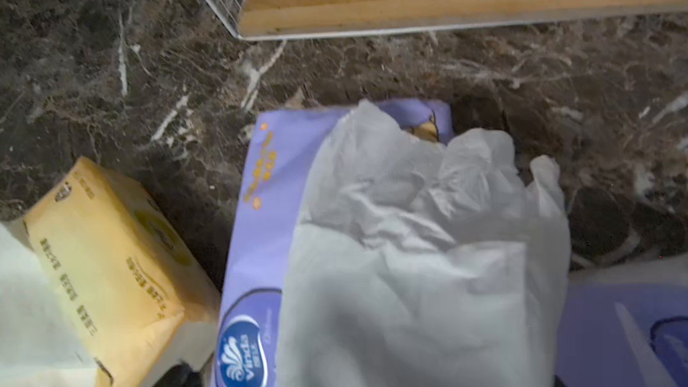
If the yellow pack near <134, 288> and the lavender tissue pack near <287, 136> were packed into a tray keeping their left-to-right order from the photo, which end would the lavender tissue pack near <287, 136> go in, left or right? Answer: right
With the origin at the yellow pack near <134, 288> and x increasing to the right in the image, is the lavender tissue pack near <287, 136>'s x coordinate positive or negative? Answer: positive
